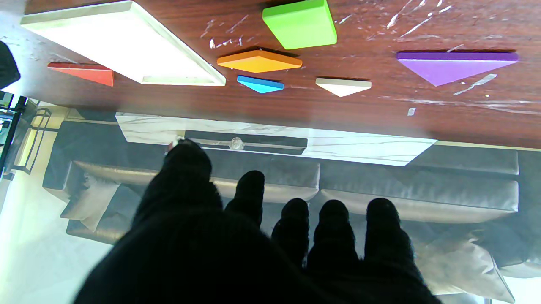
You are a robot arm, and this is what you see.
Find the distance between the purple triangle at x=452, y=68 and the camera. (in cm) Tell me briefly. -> Looks like 21.6 centimeters.
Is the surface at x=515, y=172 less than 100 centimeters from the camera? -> yes
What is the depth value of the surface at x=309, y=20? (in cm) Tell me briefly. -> Looks like 17.2 centimeters.
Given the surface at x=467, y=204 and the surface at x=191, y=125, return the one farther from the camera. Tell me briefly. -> The surface at x=191, y=125, I'd say.
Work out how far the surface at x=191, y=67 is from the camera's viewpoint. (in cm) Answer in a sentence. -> The surface at x=191, y=67 sits about 27.8 centimeters away.
